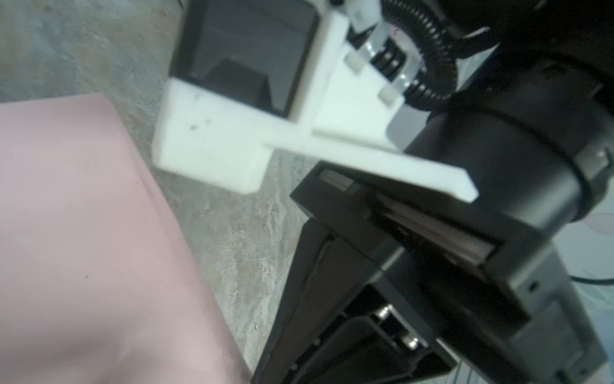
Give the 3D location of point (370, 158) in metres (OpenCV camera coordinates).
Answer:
(0.015, -0.008, 0.093)

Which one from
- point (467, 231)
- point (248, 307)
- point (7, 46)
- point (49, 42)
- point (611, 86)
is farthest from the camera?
point (248, 307)

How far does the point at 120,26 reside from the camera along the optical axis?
0.235m

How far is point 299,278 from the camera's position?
13.0 cm

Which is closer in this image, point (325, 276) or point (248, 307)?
point (325, 276)

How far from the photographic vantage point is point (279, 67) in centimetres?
8.2

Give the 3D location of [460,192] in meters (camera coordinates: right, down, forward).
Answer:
(0.042, 0.001, 0.105)

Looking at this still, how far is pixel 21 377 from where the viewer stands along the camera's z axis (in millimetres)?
76

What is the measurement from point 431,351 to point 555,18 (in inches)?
4.40

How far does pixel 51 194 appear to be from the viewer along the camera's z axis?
0.102 metres

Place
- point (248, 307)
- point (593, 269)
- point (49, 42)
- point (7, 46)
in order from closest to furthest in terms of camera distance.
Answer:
point (7, 46) < point (49, 42) < point (248, 307) < point (593, 269)

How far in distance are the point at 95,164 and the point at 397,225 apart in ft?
0.367

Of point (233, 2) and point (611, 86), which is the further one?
point (611, 86)

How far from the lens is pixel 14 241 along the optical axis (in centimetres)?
9.0

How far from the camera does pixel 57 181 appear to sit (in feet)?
0.341

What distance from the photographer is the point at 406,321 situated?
116 millimetres

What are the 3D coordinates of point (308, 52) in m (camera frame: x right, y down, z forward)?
(-0.001, -0.031, 0.085)

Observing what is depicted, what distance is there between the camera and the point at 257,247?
0.900ft

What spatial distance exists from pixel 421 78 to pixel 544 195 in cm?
4.9

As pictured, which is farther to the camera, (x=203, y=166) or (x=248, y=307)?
(x=248, y=307)

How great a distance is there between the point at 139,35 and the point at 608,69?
0.261 metres

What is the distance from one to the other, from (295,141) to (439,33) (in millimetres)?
76

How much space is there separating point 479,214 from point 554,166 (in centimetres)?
3.6
